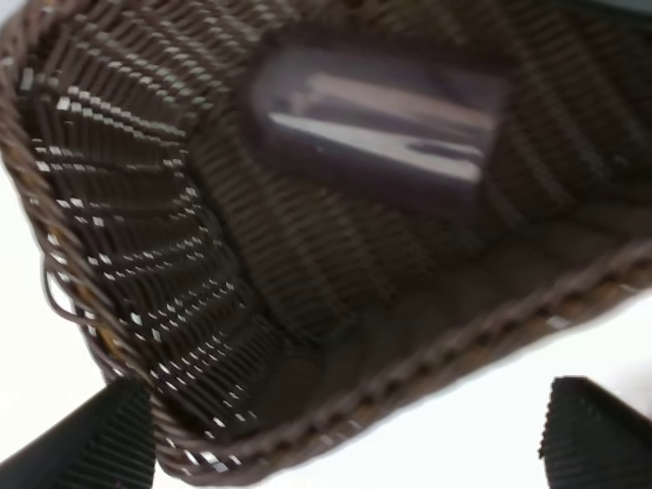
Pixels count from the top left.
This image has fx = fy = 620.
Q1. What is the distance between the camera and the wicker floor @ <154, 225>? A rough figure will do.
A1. 27 centimetres

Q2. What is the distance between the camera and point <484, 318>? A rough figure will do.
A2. 20 centimetres

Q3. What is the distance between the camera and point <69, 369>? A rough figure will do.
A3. 33 centimetres

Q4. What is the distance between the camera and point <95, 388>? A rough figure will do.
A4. 33 centimetres

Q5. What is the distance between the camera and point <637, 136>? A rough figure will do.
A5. 26 centimetres

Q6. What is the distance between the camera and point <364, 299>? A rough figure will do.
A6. 29 centimetres

